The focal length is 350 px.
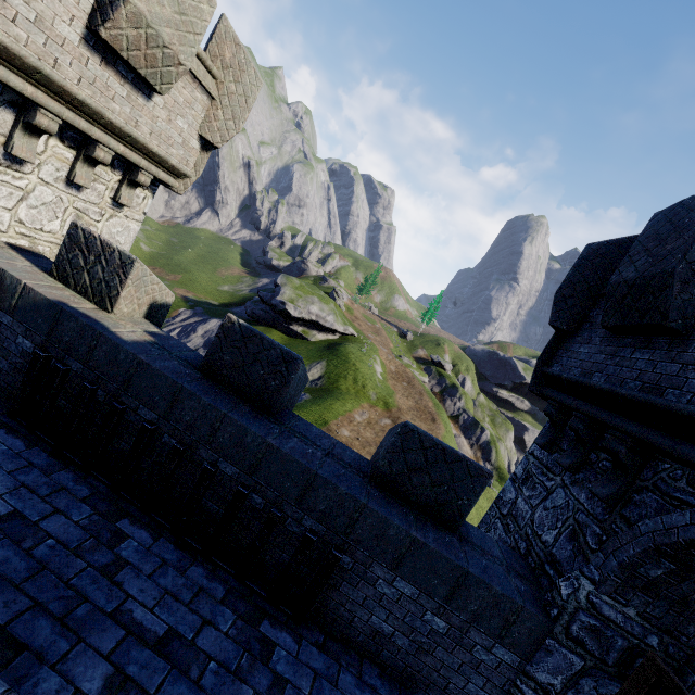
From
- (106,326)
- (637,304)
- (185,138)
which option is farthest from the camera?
(185,138)

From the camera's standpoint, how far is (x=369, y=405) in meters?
37.8

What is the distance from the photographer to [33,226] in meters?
6.23

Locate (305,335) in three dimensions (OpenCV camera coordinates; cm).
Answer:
(-570, -170, 4734)

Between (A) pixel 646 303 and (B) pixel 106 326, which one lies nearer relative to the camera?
(A) pixel 646 303

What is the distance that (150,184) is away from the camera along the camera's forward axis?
311 inches

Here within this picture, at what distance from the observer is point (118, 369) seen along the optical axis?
15.5 ft

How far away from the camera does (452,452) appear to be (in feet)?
15.2

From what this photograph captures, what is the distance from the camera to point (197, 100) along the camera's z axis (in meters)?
7.27

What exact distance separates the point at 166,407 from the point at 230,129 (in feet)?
21.9

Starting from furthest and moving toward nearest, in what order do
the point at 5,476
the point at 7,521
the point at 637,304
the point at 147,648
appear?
the point at 637,304 → the point at 5,476 → the point at 7,521 → the point at 147,648

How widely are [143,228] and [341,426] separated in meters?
67.0

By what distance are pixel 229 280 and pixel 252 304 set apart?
69.7 ft

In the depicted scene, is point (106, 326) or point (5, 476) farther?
point (106, 326)

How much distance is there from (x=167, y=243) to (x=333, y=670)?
83.4 metres

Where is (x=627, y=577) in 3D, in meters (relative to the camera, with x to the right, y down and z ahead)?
(2.98, 2.45, 3.71)

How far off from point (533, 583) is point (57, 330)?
732 centimetres

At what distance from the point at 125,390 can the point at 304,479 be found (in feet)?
8.93

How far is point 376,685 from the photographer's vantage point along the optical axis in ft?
13.3

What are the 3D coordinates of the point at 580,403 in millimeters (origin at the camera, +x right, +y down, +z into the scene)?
(3582, 860, 5344)

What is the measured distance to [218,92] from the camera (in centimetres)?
759

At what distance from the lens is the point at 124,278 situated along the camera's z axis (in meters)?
5.35

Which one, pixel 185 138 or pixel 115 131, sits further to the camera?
pixel 185 138
